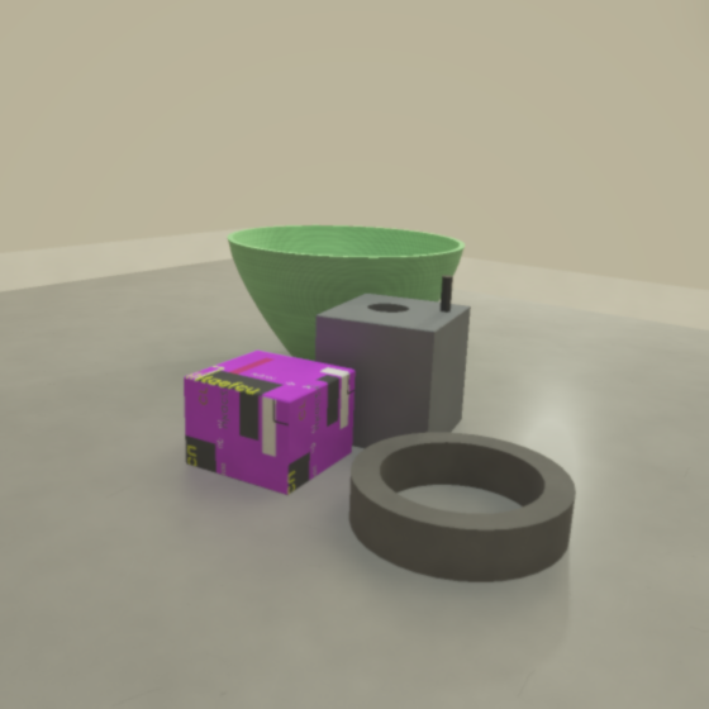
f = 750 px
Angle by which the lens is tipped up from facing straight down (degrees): 74°
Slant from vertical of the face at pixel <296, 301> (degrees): 26°
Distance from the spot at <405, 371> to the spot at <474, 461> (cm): 6.2 centimeters
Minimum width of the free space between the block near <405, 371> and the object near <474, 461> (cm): 1.6 centimeters
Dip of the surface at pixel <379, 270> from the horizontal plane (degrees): 77°
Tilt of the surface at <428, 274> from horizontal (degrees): 73°
